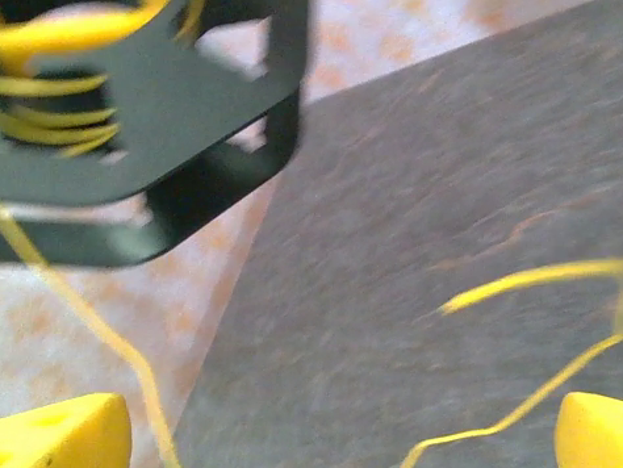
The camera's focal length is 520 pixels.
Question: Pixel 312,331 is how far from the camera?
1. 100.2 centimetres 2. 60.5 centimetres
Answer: 2. 60.5 centimetres

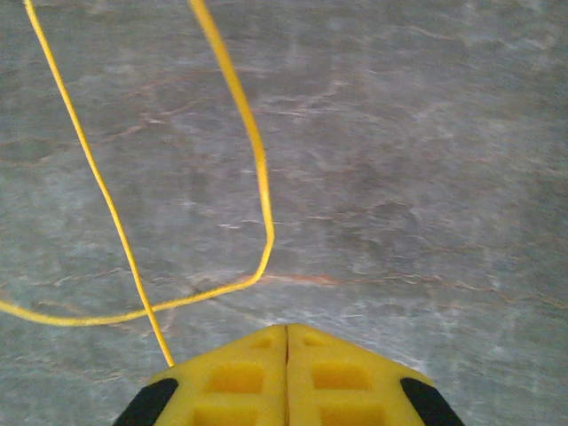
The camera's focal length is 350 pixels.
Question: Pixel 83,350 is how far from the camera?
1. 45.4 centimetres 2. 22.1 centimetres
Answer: 2. 22.1 centimetres

